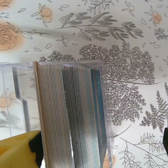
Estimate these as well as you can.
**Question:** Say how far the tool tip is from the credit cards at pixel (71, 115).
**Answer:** It measures 0.027 m.

